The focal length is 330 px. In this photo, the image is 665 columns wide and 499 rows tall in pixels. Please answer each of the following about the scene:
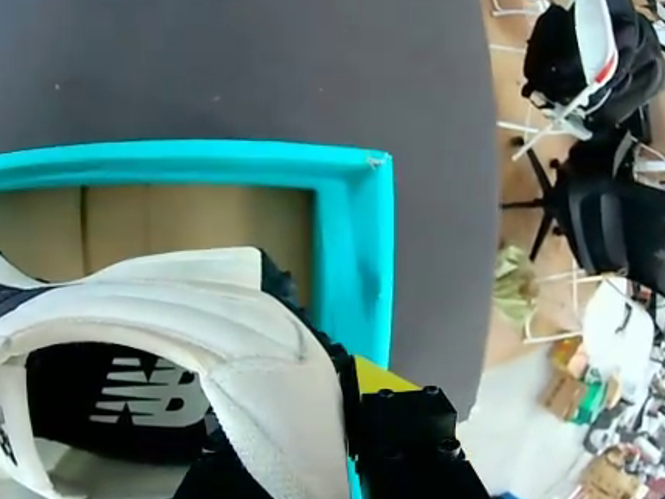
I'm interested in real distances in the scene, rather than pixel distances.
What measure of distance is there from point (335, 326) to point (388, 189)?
0.123m

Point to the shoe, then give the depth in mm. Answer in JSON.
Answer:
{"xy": [151, 333], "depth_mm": 74}

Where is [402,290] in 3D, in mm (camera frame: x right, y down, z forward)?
(73, 44, 338)

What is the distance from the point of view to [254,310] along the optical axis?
0.285 feet

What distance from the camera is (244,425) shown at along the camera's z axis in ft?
0.212

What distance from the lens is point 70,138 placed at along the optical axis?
0.709 ft

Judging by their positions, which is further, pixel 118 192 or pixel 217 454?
pixel 118 192

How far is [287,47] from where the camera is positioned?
26.7 centimetres

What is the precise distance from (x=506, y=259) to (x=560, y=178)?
1.309 ft

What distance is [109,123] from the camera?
227mm

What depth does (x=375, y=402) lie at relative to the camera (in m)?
0.087

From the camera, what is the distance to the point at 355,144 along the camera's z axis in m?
0.301

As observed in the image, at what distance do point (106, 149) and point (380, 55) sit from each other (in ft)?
0.926

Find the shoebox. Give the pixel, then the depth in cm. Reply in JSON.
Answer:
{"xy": [358, 240], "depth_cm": 19.3}

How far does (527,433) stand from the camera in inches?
68.64

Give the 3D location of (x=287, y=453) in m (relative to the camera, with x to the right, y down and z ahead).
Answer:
(-0.010, 0.046, 0.064)

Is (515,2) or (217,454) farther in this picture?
(515,2)

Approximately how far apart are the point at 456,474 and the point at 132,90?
33.2 cm

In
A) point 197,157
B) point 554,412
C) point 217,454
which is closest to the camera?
point 217,454
